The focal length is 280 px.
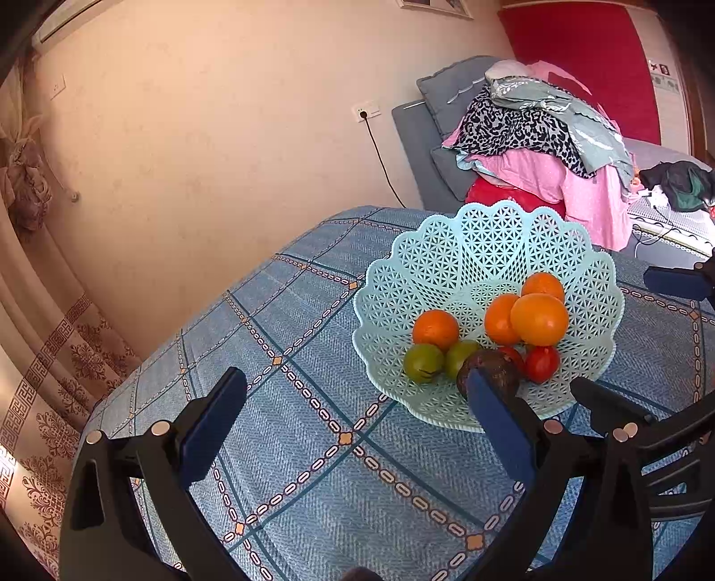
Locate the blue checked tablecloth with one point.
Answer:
(312,469)

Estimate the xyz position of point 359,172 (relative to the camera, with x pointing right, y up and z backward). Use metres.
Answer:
(0.028, 0.618, -1.308)

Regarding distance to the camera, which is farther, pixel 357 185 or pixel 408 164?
pixel 408 164

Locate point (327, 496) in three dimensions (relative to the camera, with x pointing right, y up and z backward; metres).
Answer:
(-0.020, -0.149, -0.161)

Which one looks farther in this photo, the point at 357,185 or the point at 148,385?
the point at 357,185

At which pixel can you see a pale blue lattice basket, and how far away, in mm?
(486,241), 256 mm

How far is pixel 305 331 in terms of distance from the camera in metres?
0.32

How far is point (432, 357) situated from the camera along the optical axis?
0.604ft

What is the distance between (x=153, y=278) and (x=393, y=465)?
1116mm

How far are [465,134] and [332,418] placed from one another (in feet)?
4.88

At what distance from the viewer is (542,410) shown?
4.52 inches

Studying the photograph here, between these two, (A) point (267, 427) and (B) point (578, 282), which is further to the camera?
(A) point (267, 427)

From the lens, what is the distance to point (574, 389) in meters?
0.10

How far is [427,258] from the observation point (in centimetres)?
27.3

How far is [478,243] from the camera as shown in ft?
0.85

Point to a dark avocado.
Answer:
(494,368)

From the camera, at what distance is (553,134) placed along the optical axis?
29.58 inches

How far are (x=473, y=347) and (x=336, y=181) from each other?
1.23 metres

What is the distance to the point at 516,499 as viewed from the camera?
0.369 feet

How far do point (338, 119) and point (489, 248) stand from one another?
4.003ft
